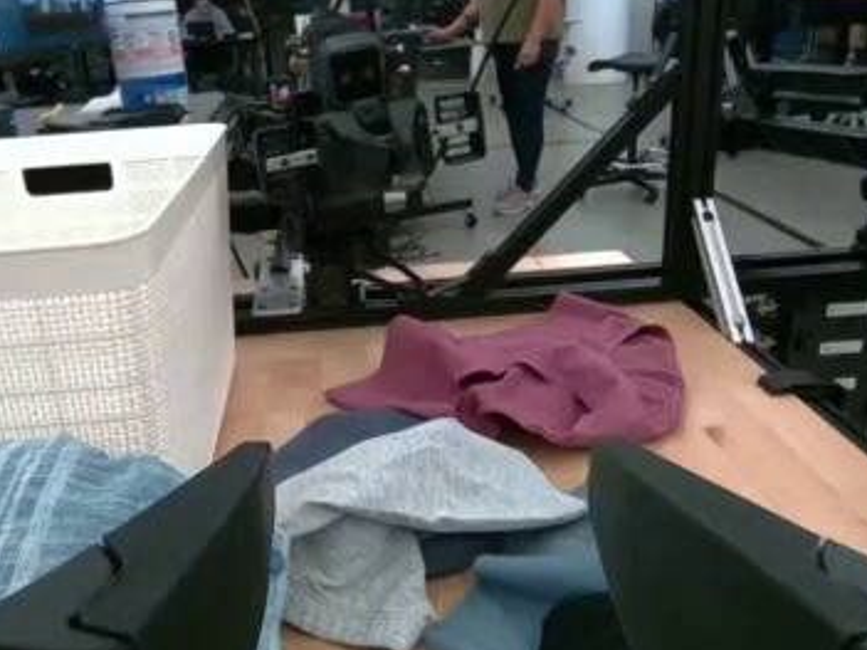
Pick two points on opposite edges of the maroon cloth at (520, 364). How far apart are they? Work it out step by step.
Real size ≈ 23.5 cm
Edges: (387, 347), (684, 385)
Size in pixels = √((684 - 387)² + (385 - 347)²) = 299 px
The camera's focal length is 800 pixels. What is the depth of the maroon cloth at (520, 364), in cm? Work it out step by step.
Depth = focal length × real size / size in pixels = 800 × 23.5 / 299 = 62.9 cm
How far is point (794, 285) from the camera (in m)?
0.822
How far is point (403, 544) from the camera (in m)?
0.444
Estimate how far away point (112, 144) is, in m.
0.698
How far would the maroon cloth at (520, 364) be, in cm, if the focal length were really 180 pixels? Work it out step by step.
Depth = focal length × real size / size in pixels = 180 × 23.5 / 299 = 14.1 cm
